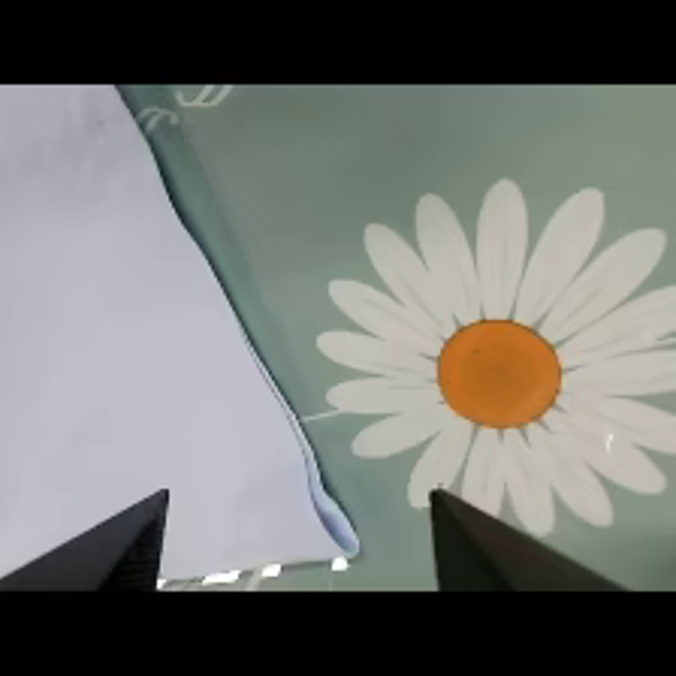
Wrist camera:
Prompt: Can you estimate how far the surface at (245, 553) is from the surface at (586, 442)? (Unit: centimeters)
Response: 14.9 cm.

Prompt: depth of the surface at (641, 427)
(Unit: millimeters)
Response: 205 mm.

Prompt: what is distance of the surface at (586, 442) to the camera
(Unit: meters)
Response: 0.213 m.

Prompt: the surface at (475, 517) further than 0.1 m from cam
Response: Yes.

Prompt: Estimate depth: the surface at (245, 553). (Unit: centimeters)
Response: 29.6 cm.

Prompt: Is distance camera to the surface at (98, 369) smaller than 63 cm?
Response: Yes.

